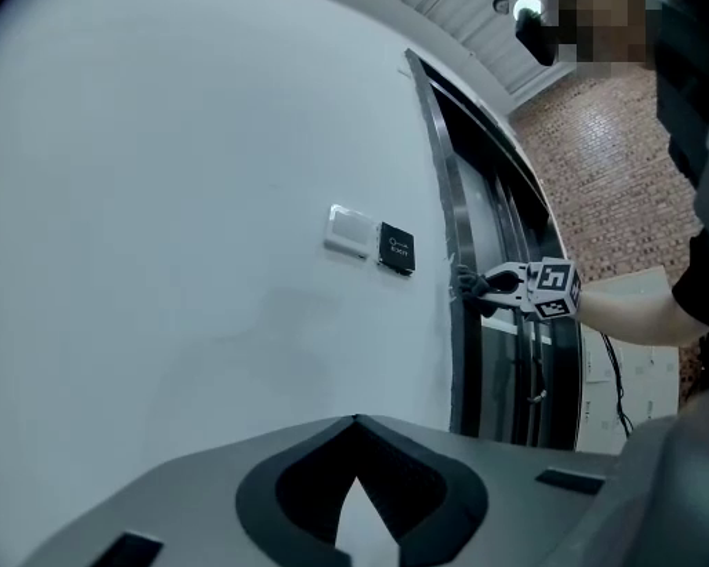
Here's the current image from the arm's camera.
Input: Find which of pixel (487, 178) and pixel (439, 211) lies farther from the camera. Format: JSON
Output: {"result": "pixel (487, 178)"}
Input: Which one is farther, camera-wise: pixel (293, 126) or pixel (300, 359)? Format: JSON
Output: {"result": "pixel (293, 126)"}
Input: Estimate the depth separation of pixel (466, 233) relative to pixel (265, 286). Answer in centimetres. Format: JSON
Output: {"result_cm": 22.4}
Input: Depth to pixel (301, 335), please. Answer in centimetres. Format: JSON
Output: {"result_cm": 27.1}
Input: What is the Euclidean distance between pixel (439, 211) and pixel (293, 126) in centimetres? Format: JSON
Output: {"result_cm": 39.8}
